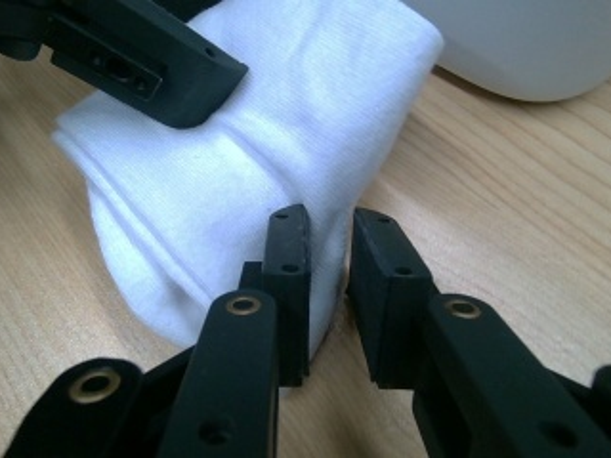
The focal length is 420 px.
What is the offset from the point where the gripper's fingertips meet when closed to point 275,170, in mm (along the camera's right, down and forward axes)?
(-14, -22, 0)

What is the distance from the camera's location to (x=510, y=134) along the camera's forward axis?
0.135m

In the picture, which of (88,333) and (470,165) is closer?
(88,333)

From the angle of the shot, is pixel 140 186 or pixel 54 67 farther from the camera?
pixel 54 67

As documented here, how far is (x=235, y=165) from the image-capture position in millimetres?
122

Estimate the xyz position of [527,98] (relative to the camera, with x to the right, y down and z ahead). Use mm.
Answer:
(71, -42, 133)

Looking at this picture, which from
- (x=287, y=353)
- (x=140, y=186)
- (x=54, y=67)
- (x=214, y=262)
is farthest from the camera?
(x=54, y=67)

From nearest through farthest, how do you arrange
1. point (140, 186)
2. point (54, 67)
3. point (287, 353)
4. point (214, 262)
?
point (287, 353) → point (214, 262) → point (140, 186) → point (54, 67)

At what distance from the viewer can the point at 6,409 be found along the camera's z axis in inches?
3.98

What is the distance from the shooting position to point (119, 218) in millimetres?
117

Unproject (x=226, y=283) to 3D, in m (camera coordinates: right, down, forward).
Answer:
(-0.018, 0.013, 0.095)

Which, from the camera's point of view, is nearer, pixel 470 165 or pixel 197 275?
pixel 197 275

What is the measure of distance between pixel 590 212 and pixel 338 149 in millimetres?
79

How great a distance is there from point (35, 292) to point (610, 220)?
0.165m

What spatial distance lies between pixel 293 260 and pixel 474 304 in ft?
0.105

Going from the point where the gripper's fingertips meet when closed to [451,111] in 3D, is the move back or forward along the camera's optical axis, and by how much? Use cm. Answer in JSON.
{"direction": "forward", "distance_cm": 2.8}

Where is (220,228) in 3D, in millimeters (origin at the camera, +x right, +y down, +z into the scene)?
(-20, 0, 99)

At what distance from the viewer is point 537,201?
123 mm

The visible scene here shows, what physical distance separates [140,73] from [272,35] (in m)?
0.042

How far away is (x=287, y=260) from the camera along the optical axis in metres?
0.077

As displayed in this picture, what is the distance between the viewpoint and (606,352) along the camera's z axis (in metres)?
0.103

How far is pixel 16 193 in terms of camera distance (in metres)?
0.132

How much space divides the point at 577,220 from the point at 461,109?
50mm

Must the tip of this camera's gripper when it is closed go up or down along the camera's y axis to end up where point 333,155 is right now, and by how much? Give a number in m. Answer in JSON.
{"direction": "up", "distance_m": 0.024}

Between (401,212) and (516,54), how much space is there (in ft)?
0.187

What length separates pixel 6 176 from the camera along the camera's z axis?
13.5 cm

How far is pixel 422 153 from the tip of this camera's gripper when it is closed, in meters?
0.048
